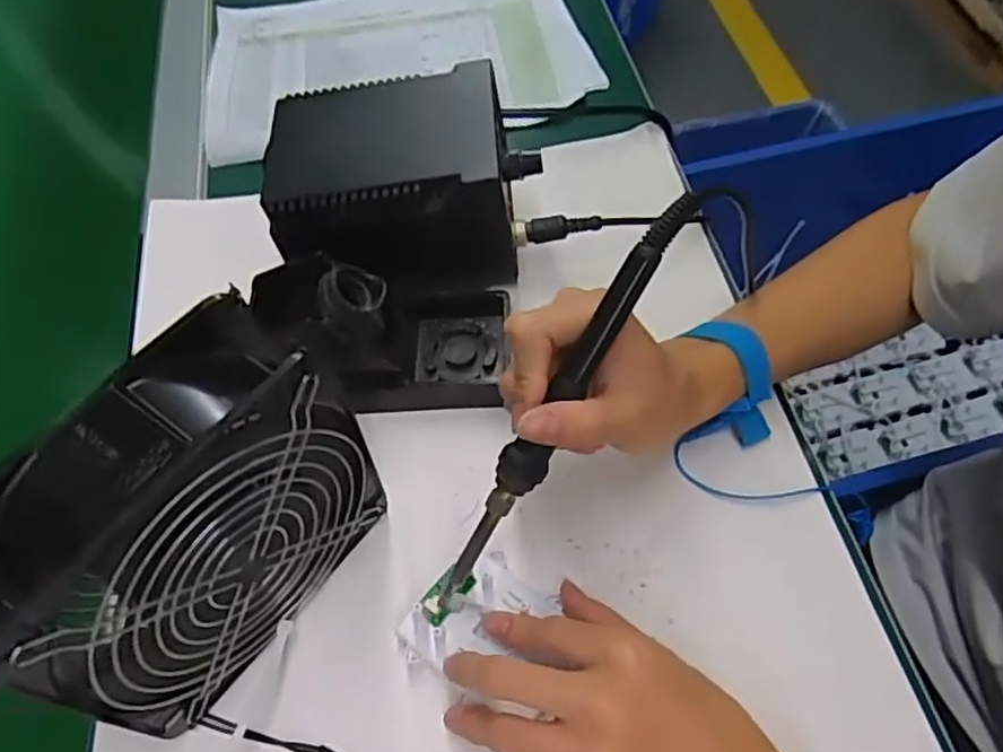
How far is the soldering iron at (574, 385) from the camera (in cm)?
31.2
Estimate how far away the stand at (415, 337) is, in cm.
41.5
